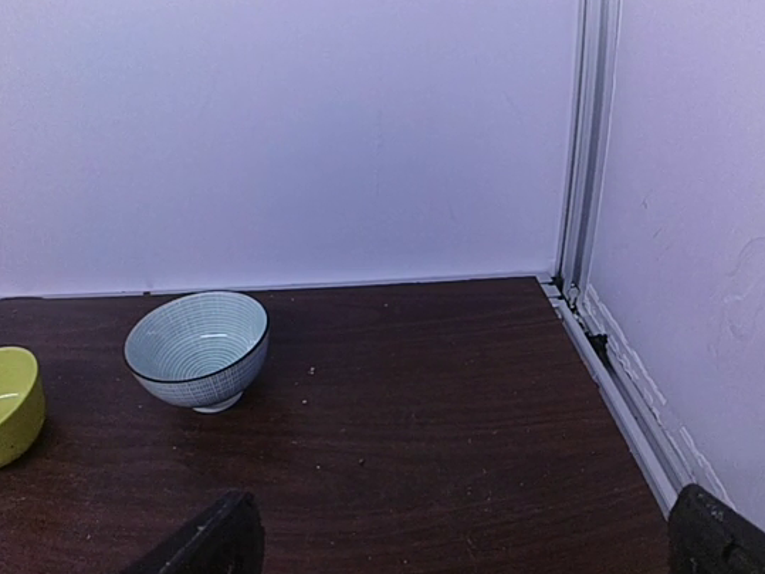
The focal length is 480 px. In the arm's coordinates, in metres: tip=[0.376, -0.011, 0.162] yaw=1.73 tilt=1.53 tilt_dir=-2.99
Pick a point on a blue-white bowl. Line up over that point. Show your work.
Blue-white bowl: at (195, 350)
Where the gripper would land: below the image
Offset right in the image: about -0.206 m
Offset up in the image: about 0.213 m
Image right, in the arm's axes = (cos(yaw), sin(yaw)) = (cos(1.73), sin(1.73)) = (-0.159, 0.987)
Image up, in the arm's axes = (-sin(yaw), cos(yaw)) = (-0.987, -0.159)
Move = offset right * image right + offset up * image up = -0.206 * (-0.159, 0.987) + 0.213 * (-0.987, -0.159) = (-0.177, -0.237) m
New position = tip + move = (0.376, -0.011) + (-0.177, -0.237) = (0.199, -0.248) m
Length of the move = sqrt((-0.177)^2 + (-0.237)^2) = 0.296 m
Lined up before the move (within 0.02 m)? 0.296 >= 0.02, so no
